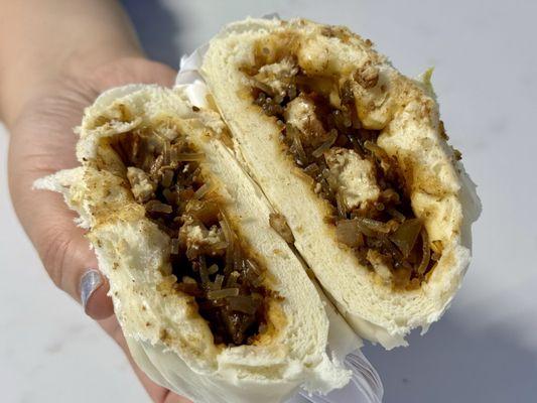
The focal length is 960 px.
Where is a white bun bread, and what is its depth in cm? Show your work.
Pixel: (397, 140)
Edges: (252, 19), (442, 312)
Apparent size = √((442 - 252)² + (312 - 19)²) = 349 px
True size ≈ 10.0 cm
Distance = focal length · true size / apparent size = 960 · 10.0 / 349 = 27.5 cm
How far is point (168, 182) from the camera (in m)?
0.276
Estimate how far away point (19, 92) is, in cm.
40.9
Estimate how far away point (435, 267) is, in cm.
26.4
